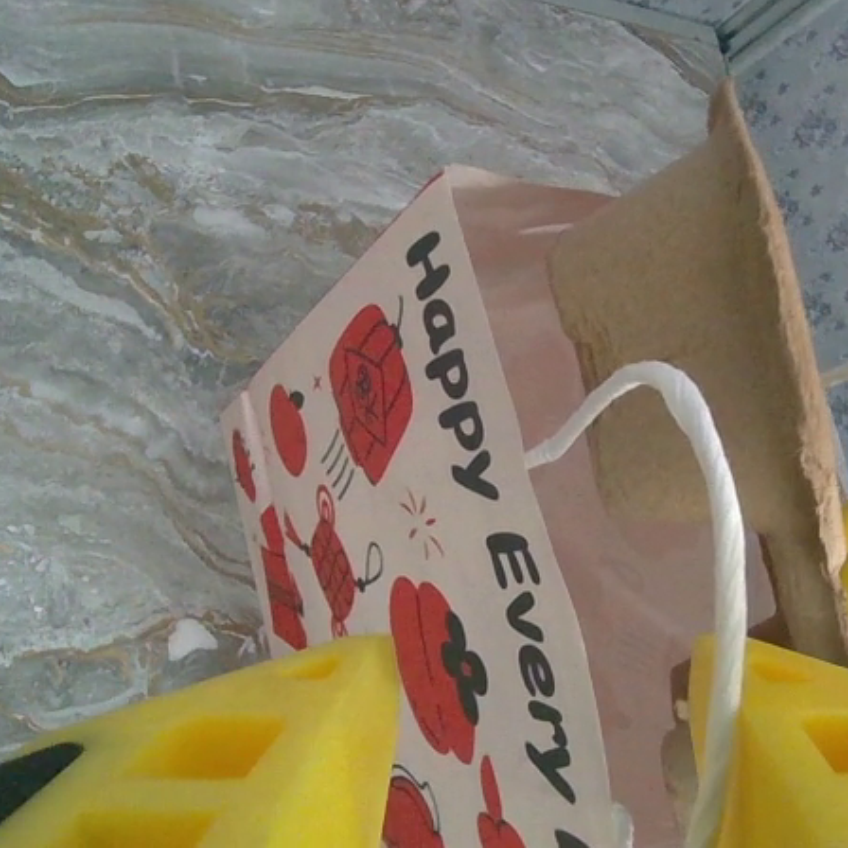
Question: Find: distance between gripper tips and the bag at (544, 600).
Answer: I'd put it at 8.0 cm.

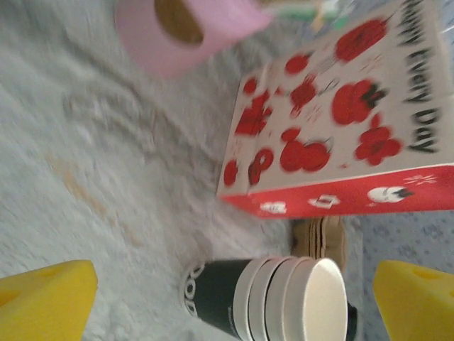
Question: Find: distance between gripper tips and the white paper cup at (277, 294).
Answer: I'd put it at 14.9 cm.

